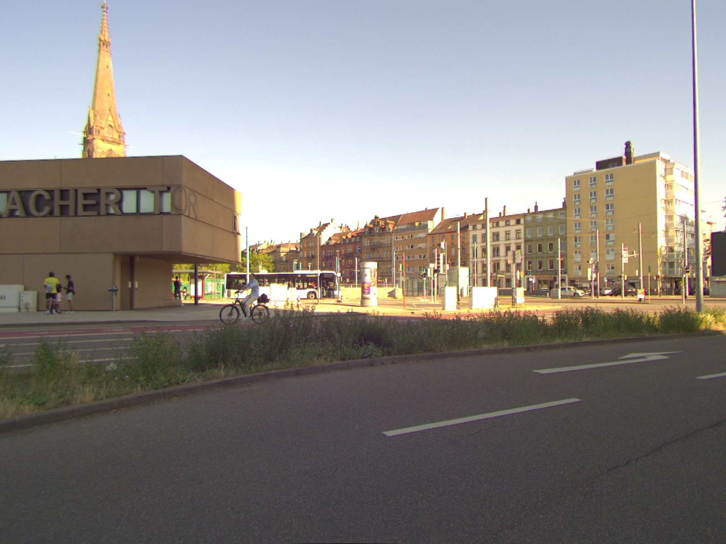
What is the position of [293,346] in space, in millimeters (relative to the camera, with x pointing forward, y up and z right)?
(7560, -1225, -1181)

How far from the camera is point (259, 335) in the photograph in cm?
768

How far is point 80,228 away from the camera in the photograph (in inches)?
872

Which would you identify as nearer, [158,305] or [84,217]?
[84,217]

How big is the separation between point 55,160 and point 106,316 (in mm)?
10156

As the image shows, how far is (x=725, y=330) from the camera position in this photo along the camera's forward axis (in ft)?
44.2

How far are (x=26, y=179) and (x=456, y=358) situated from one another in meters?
24.4

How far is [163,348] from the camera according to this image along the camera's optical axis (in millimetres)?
7622

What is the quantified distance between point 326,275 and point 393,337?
39134 millimetres

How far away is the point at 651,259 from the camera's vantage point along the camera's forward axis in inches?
3152

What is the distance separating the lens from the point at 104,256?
867 inches

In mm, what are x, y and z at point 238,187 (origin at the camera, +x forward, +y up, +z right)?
(30837, 5616, -8676)

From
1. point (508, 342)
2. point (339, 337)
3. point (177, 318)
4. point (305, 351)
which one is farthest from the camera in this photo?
point (177, 318)

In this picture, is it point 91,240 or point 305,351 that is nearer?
point 305,351

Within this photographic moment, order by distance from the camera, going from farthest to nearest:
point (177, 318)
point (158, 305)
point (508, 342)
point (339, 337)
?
point (158, 305)
point (177, 318)
point (508, 342)
point (339, 337)

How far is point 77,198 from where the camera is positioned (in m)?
22.2

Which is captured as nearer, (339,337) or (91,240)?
(339,337)

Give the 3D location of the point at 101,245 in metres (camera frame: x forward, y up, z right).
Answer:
(21.98, 1.31, -13.13)

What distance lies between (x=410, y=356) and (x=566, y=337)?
474 cm

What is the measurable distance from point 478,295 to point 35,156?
25.3 metres

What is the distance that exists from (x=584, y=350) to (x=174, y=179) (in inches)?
772

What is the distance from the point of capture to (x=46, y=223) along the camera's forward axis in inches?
875

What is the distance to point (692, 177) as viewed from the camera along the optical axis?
15.8m
